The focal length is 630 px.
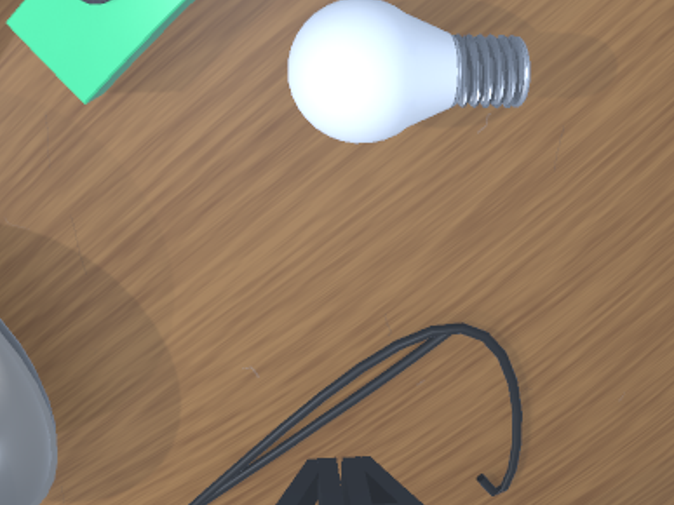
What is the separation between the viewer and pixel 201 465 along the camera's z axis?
30.0 cm

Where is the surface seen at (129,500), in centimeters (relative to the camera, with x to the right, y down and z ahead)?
(-10.8, 13.6, 30.9)

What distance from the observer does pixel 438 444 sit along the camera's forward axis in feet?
0.999

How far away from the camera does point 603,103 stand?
241 mm

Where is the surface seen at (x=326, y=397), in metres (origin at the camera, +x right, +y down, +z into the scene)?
(-0.004, 0.066, 0.281)

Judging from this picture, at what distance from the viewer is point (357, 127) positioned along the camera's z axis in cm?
19.4

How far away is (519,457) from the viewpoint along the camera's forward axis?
31.3 cm

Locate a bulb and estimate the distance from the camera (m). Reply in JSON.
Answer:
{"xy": [396, 70], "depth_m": 0.183}

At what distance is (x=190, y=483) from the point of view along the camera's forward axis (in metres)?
0.305

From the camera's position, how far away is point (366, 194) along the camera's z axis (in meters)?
0.249

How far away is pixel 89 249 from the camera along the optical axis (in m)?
0.250
